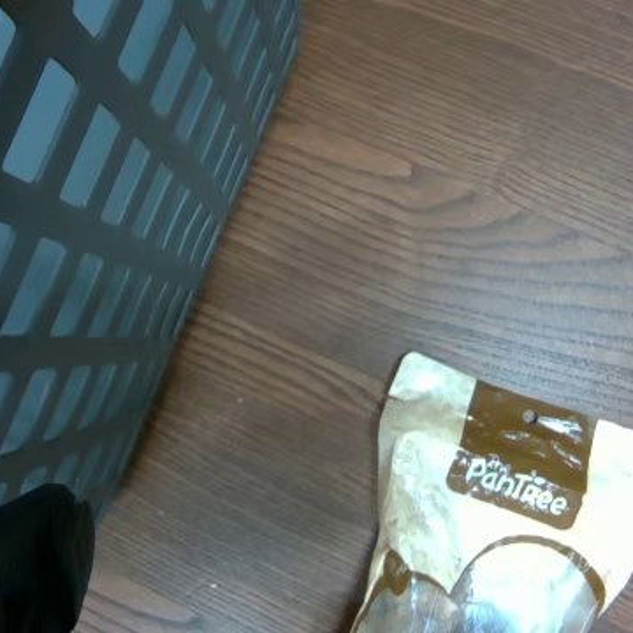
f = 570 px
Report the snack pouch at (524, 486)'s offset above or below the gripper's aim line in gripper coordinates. The gripper's vertical error to the snack pouch at (524, 486), expressed in its own frame, is 5.5 inches down.
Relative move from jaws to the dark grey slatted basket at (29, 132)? The fingertips need to go 2.8 inches to the left, 2.1 inches up and 2.3 inches forward.
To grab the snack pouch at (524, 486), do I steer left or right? Confirmed: right.
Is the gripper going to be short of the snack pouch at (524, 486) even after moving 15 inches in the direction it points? No.
